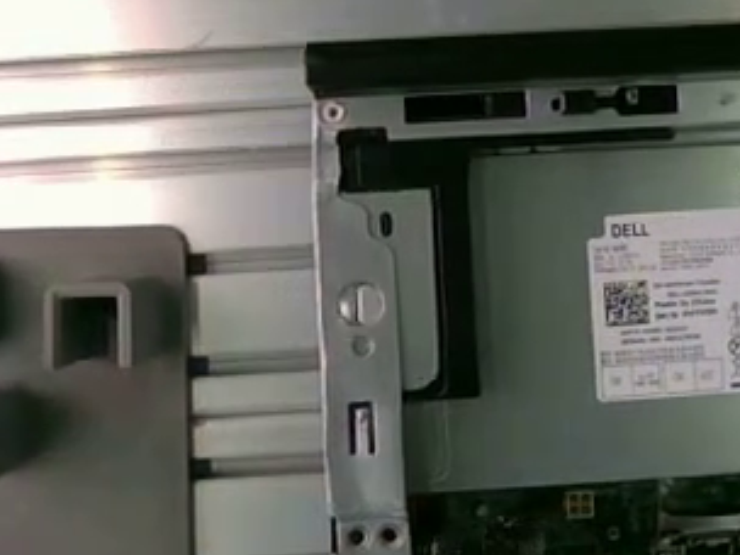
**Give me the range from the camera to the spot at pixel x=125, y=436. Measure in inches. Answer in JSON.**
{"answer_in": 15}

**Does the spot at pixel x=634, y=8 appear closer to the camera than the spot at pixel x=643, y=232 in this picture? Answer in JSON.**
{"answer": false}

**The spot at pixel x=144, y=215 or the spot at pixel x=351, y=485, farther from camera? Answer in JSON.**
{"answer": "spot at pixel x=144, y=215"}

**For the spot at pixel x=237, y=524 and the spot at pixel x=660, y=388, which is farther from the camera? Answer in JSON.**
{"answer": "spot at pixel x=237, y=524"}

